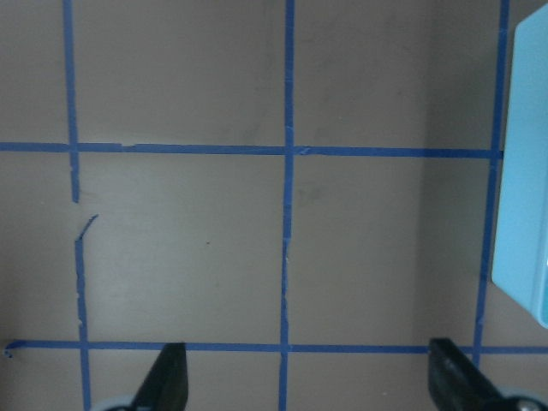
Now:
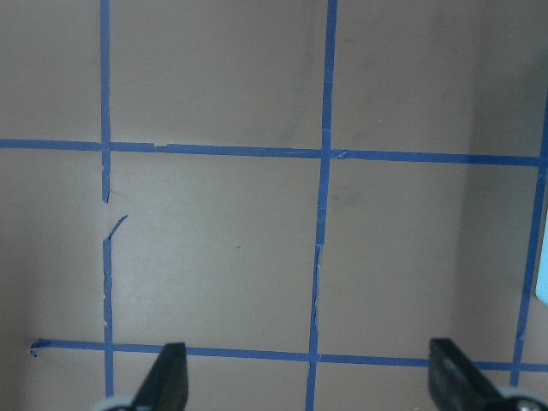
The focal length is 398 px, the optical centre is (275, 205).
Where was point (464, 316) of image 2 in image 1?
[426, 302]
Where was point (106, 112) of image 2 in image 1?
[73, 114]
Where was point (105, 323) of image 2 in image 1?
[80, 321]
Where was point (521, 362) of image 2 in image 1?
[481, 345]
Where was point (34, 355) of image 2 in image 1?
[9, 356]
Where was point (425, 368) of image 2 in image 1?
[391, 354]
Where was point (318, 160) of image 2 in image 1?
[283, 157]
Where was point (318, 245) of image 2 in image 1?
[285, 239]
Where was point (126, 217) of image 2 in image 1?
[96, 216]
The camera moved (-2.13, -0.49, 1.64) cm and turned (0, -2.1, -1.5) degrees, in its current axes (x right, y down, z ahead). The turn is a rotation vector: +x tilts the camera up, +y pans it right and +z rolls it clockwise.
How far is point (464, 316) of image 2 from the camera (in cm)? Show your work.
Same point in image 1: (426, 302)
Lens distortion: small
Without the rotation = (426, 302) rotated by (0, 2.1, 1.5) degrees = (440, 308)
Shift in x = 440 - 464 = -24 px
Pixels from centre = 440 - 275 = 165 px
Depth = (focal length * move right - pixels from centre * move ahead) / shift = (398 * (-2.13) - 165 * 1.64) / (-24) = (-847.74 - 270.6) / (-24) = -1118.34 / (-24) = 46.6 cm
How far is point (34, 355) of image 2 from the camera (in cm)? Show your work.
Same point in image 1: (9, 356)
Lens distortion: small
Without the rotation = (9, 356) rotated by (0, 2.1, 1.5) degrees = (26, 346)
Shift in y = 346 - 355 = -9 px, too small to triangulate
Depth by eye ~ 48.9 cm
